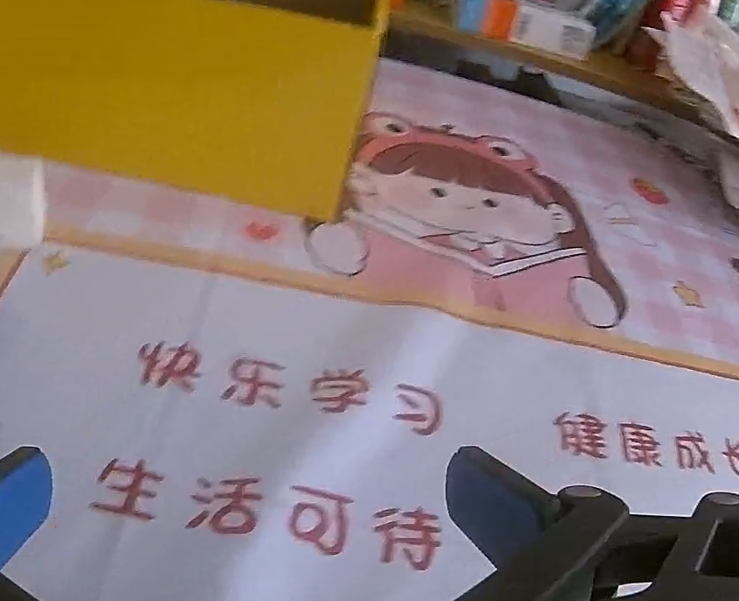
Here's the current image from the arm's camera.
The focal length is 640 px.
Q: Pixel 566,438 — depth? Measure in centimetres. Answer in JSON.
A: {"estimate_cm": 30.0}
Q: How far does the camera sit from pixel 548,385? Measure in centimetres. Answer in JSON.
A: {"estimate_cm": 32.4}
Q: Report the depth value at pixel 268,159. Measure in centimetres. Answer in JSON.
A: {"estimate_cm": 34.7}
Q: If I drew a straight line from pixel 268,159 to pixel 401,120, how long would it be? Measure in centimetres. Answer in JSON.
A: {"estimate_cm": 18.3}
